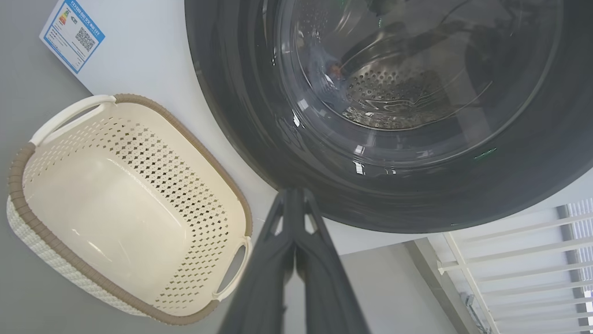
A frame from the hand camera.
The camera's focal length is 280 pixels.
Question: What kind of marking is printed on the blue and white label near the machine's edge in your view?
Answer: A QR code and some print

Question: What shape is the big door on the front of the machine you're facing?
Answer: Round

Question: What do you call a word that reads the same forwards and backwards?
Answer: A palindrome

Question: Could you estimate how far the basket at pixel (105, 204) is from the camera in centimetres?
Answer: 44.6 cm

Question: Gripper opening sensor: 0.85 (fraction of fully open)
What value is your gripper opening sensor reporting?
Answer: My gripper opening sensor reads 0.85 of fully open.

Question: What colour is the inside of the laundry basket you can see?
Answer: The inside of the basket is cream.

Question: What's the z-distance of point (208, 229) from the camera in centimetres?
Answer: 52.1 cm

